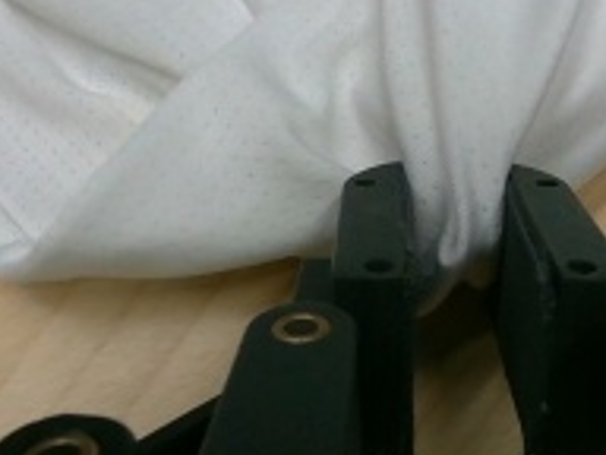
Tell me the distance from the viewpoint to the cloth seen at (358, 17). 11.0 centimeters
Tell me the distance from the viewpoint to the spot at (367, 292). 7.3 centimeters
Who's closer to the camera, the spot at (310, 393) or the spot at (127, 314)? The spot at (310, 393)
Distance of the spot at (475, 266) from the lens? 9.2 centimeters
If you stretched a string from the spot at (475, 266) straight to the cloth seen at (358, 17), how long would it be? 4.5 centimeters
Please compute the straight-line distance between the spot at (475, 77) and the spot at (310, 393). 5.7 centimeters
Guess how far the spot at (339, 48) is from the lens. 10.7 centimeters
